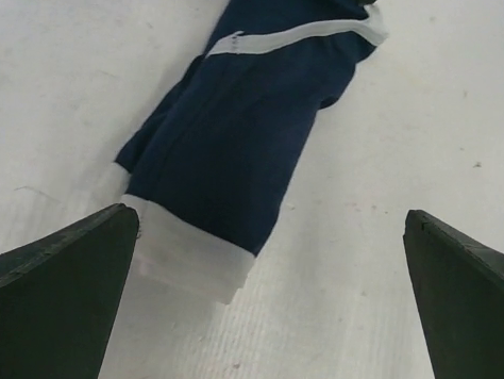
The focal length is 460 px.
end effector approach offset of the navy fabric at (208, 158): 6 cm
the navy fabric L/R of the fingertips: left
